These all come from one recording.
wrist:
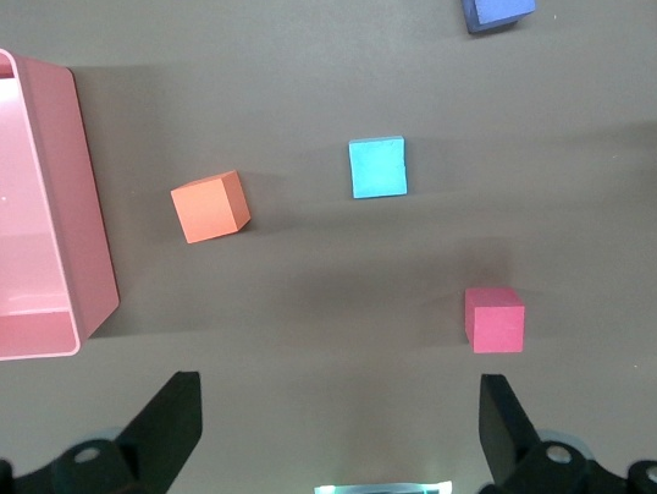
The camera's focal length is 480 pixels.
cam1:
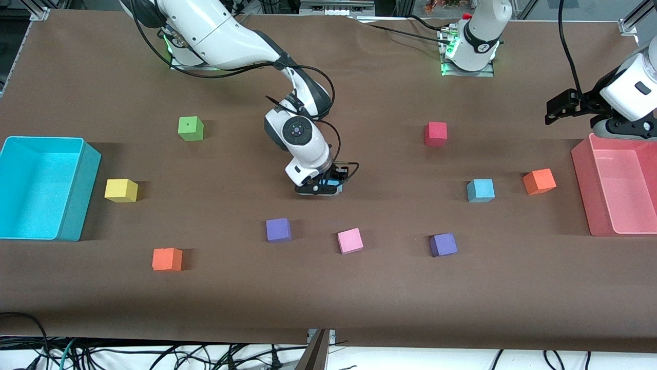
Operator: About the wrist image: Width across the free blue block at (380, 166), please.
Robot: 5.9cm or so.
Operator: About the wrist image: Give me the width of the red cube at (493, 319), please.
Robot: About 7.0cm, judging by the image.
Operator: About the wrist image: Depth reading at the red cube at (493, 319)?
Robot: It's 54.9cm away.
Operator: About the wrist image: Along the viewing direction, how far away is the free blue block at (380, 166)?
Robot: Looks like 51.0cm.
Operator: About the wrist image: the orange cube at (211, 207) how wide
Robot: 7.9cm
